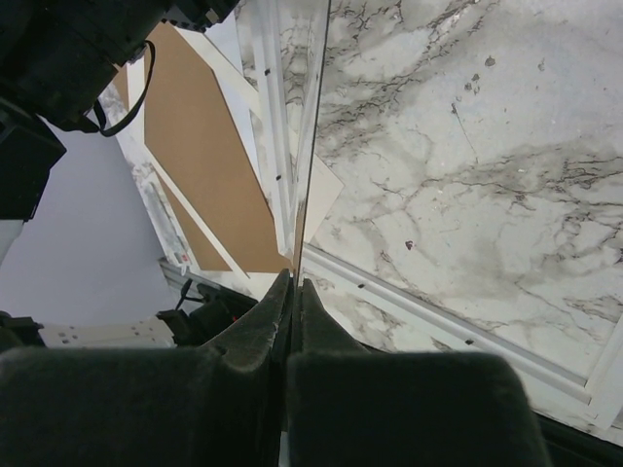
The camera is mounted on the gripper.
**Work out which of pixel (379, 244) and pixel (119, 335) is closer to the camera.**
pixel (379, 244)

**Now find how far pixel (379, 244) is from pixel (248, 27).**
239 millimeters

**Do you think pixel (474, 58) or pixel (549, 373) is closer to the camera?**
pixel (474, 58)

**what is distance between pixel (164, 246) and pixel (436, 25)**
728 millimeters

**From this vantage point, how far off is pixel (436, 25)?**
239 millimeters

**What's the depth to pixel (164, 246)?**
824 millimeters

